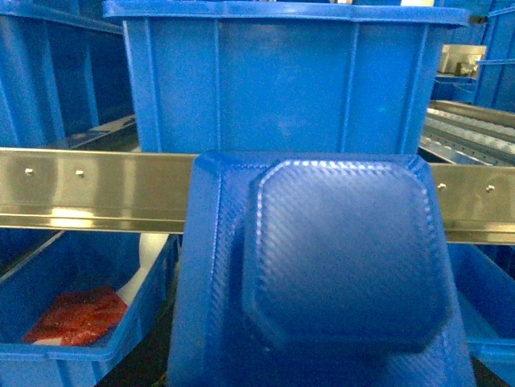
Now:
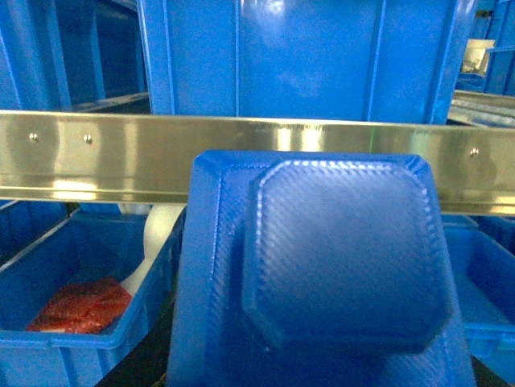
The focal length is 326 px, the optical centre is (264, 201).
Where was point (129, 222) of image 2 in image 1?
[125, 233]
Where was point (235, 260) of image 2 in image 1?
on the gripper
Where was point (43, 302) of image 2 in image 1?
[41, 311]
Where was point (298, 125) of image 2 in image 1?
hidden
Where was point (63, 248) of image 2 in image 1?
[61, 258]
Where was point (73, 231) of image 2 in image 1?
[70, 241]
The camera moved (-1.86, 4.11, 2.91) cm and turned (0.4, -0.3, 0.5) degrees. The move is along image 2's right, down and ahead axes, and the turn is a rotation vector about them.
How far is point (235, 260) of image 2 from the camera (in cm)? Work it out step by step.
Same point in image 1: it moves with the camera, so can't triangulate
Estimated depth ≈ 6.8 cm
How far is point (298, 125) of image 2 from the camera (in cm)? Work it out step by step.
Same point in image 1: hidden, so can't triangulate
Estimated depth ≈ 31.5 cm
